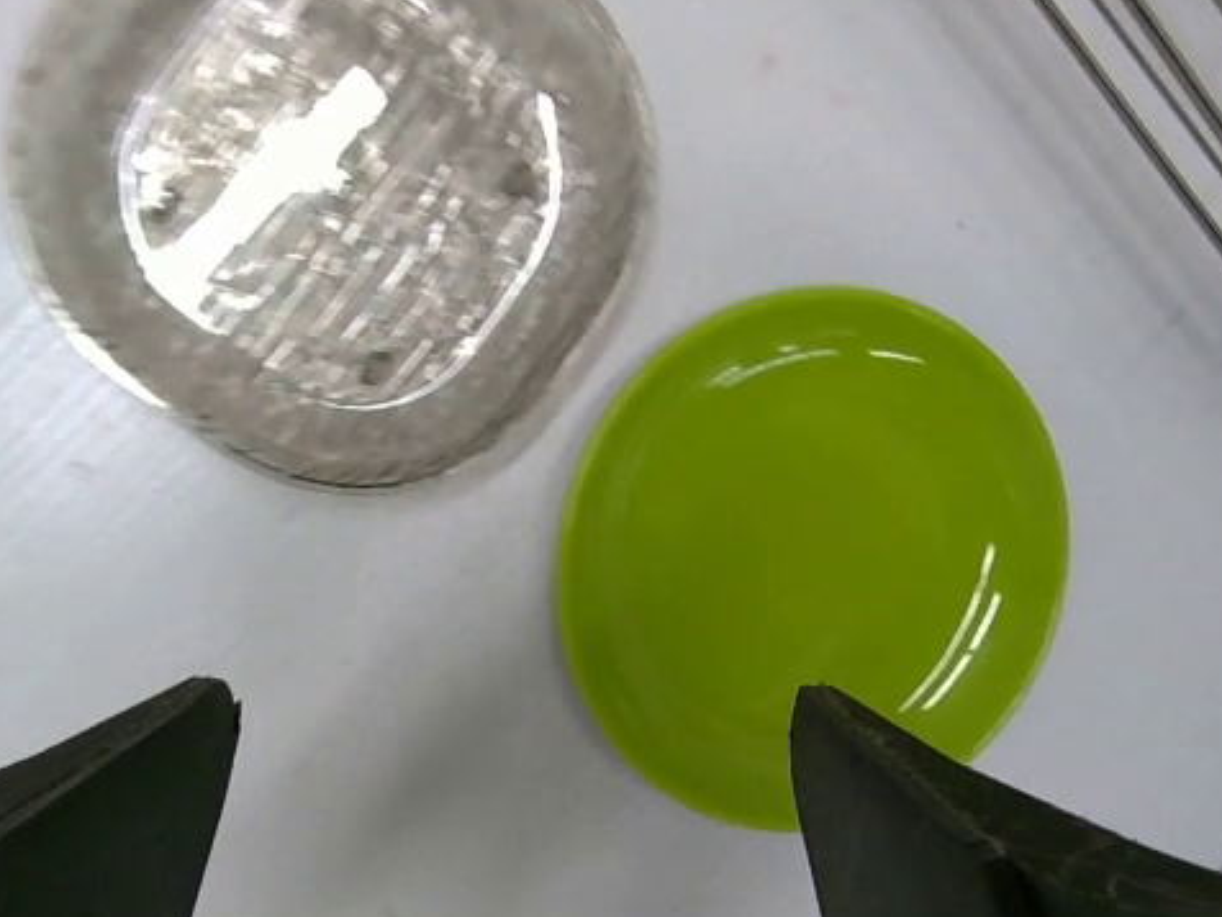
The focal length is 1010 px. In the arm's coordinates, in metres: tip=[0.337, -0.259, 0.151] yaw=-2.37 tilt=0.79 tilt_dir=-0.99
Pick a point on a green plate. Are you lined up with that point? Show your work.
Green plate: pixel (822, 486)
Where the gripper would land if lowered straight down: (439, 599)
Offset right in the image ≈ 0.110 m
Offset up in the image ≈ 0.031 m
Image right, in the arm's axes = (cos(yaw), sin(yaw)) = (cos(-2.37), sin(-2.37)) = (-0.717, -0.697)
Image up, in the arm's axes = (-sin(yaw), cos(yaw)) = (0.697, -0.717)
Move = offset right · image right + offset up · image up = 0.110 · (-0.717, -0.697) + 0.031 · (0.697, -0.717) = (-0.057, -0.099) m
New position = tip + move = (0.337, -0.259) + (-0.057, -0.099) = (0.280, -0.358) m
Distance to move = √((-0.057)² + (-0.099)²) = 0.114 m
Lined up (within 0.02 m)? 0.114 ≥ 0.02, so no
